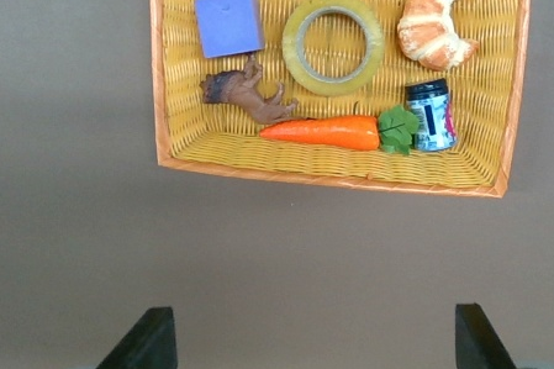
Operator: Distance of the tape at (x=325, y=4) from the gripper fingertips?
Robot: Close to 40.4 centimetres.
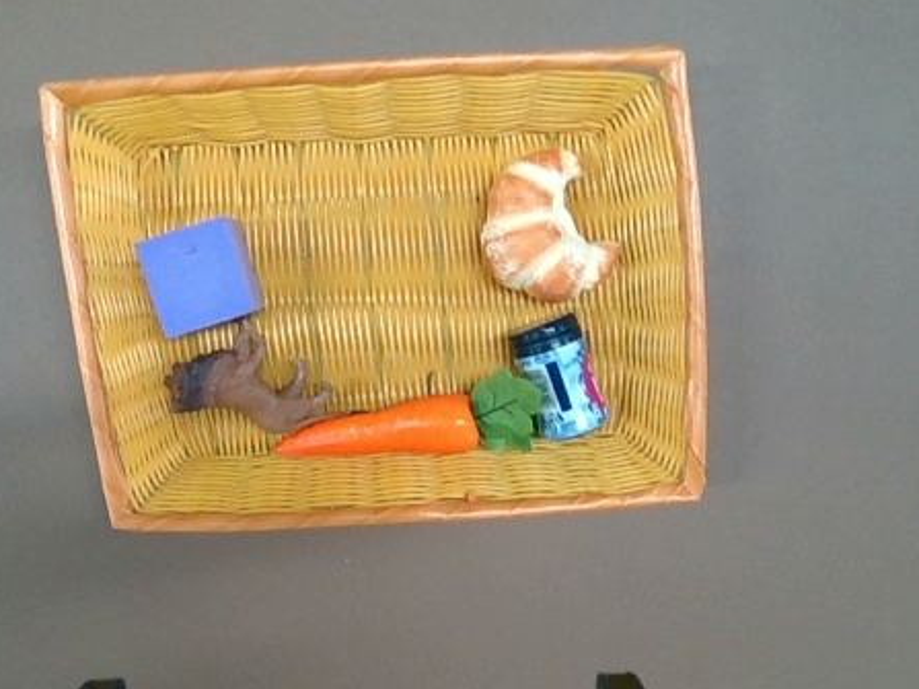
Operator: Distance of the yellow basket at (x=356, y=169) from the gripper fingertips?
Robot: Close to 43.9 centimetres.
